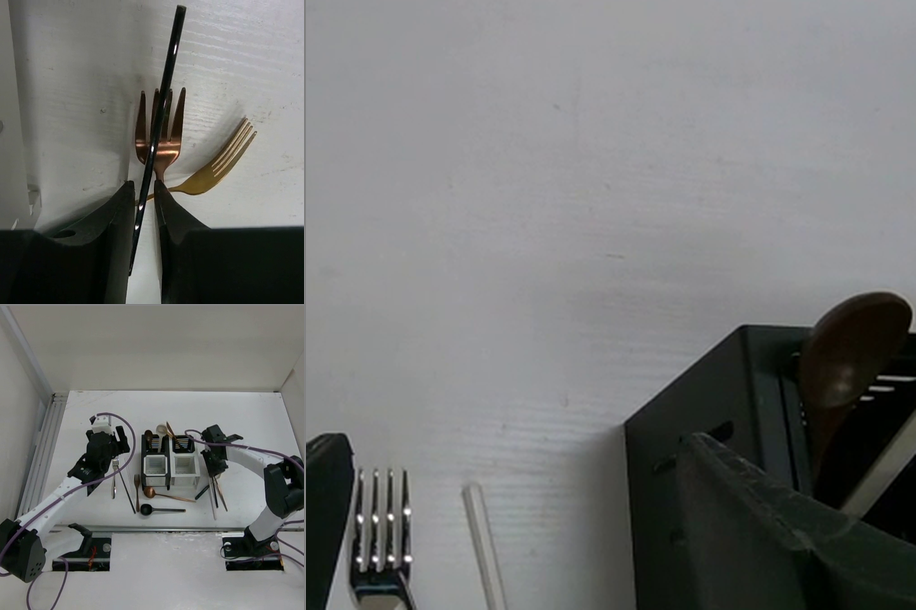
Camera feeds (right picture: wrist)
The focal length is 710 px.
Along where the gripper points, the separation between its tips and the silver fork @ (x=381, y=553) is 5.2 cm.
To be level with the pale chopstick @ (x=497, y=605), the gripper must still advance 3.4 cm.
Measured left/right from the fingertips, the brown spoon @ (x=850, y=343) sits 10.2 cm right.
The side of the gripper that the silver fork @ (x=381, y=553) is on is the left.
